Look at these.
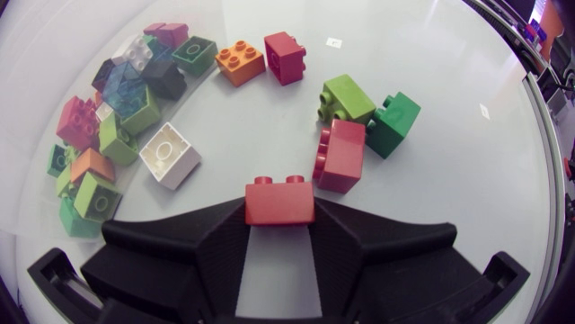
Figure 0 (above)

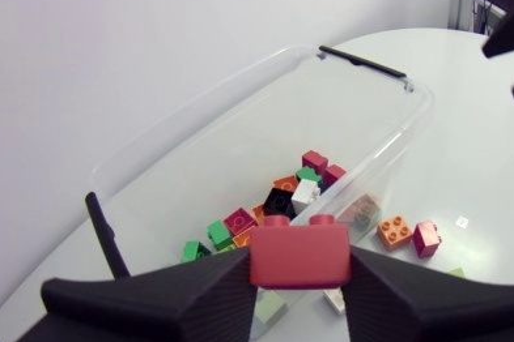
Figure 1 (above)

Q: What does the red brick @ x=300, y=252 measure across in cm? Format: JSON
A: {"answer_cm": 2}
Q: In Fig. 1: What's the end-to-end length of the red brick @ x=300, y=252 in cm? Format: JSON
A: {"answer_cm": 3}
